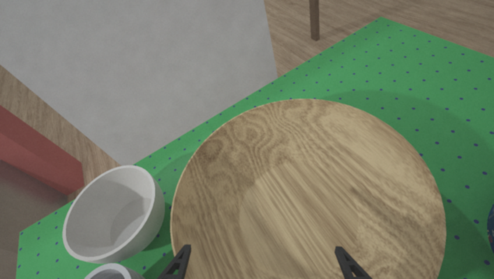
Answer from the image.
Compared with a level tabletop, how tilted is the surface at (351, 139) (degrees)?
About 45°.
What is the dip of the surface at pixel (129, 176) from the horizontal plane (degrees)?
About 81°.
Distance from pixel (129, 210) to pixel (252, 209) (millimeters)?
About 126 mm.
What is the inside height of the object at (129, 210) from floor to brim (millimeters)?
About 38 mm.
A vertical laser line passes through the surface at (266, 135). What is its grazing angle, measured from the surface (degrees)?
About 46°.
